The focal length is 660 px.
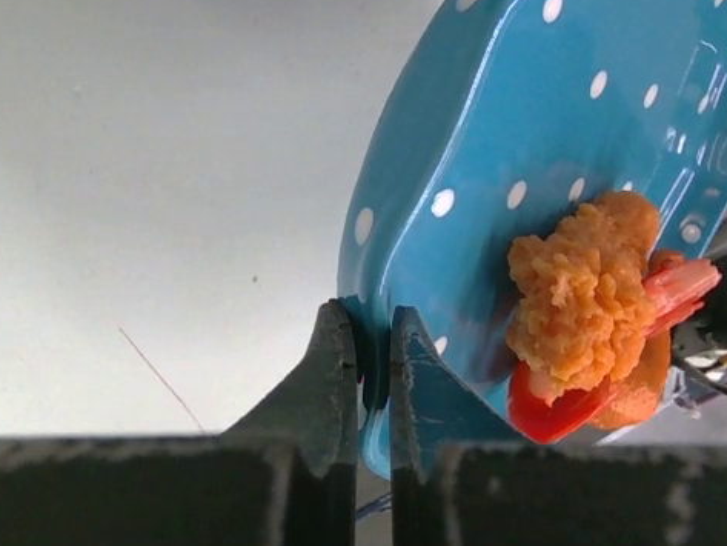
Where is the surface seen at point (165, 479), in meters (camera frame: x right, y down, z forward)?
(-0.010, 0.010, 0.034)

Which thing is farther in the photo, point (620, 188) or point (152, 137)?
point (152, 137)

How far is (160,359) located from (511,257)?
180 millimetres

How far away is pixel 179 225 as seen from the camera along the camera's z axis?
28.0 centimetres

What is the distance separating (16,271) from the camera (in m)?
0.253

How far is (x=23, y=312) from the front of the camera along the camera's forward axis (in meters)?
0.260

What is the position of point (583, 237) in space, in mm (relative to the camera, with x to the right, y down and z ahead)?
(62, -10, 184)

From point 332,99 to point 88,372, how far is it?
6.19 inches

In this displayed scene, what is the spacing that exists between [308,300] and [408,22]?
14.1 centimetres

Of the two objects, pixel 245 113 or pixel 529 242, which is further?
pixel 245 113

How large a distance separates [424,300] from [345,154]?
0.163m

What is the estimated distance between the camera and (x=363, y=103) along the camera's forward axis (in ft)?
0.994

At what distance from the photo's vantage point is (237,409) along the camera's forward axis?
0.329 metres

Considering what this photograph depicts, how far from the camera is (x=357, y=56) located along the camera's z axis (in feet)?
0.962

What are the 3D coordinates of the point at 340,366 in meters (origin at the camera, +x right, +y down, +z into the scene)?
(-0.004, 0.015, 0.105)

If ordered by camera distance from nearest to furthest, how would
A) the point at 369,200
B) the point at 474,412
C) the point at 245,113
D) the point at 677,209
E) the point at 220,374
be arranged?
the point at 474,412 < the point at 369,200 < the point at 677,209 < the point at 245,113 < the point at 220,374

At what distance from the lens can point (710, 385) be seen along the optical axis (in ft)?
1.782

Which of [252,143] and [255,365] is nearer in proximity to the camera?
[252,143]

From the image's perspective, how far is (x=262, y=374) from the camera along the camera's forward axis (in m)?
0.329

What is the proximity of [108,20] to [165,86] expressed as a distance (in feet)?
0.101

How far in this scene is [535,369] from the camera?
0.183 metres

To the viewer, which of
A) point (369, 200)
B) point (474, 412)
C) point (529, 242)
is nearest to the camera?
point (474, 412)

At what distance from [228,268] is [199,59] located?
91 millimetres
